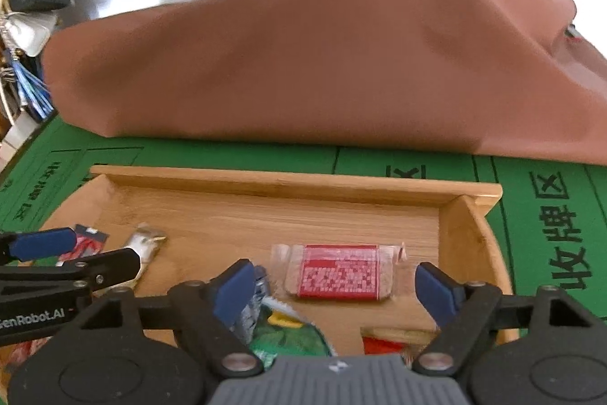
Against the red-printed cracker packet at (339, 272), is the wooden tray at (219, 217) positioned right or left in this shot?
left
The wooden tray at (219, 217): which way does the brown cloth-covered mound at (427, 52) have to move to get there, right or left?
left
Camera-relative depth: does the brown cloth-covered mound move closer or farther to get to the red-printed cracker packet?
closer
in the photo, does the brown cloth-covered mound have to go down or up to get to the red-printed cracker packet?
down
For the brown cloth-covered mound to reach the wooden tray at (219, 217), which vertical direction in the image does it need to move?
down
